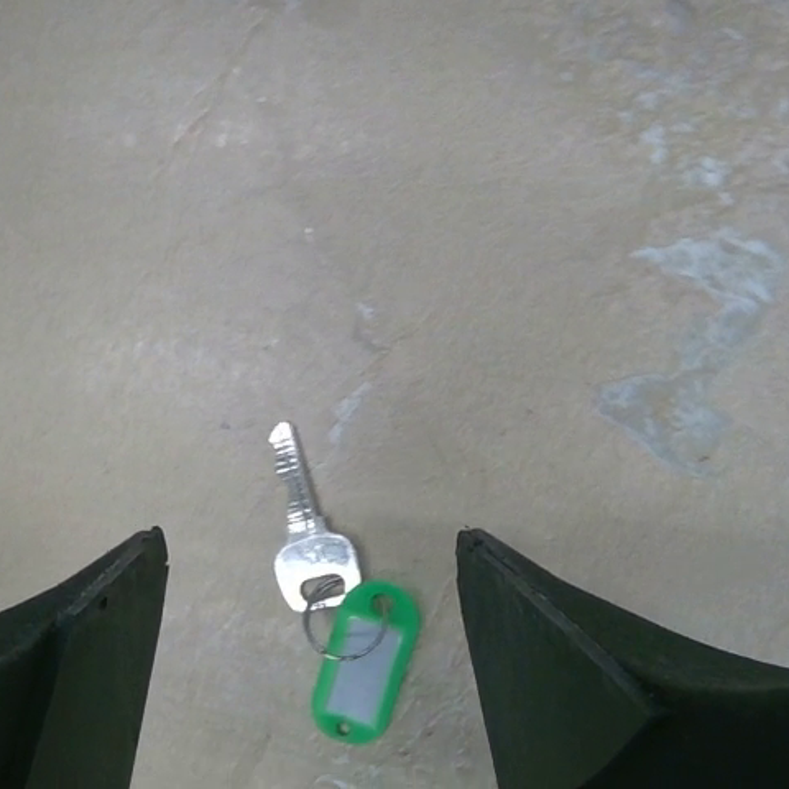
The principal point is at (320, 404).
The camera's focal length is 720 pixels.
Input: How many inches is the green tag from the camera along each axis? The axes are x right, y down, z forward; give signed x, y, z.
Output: [0.4, 3.0, 7.7]
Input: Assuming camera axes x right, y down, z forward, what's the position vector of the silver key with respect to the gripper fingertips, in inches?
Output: [0.1, 0.6, 2.1]
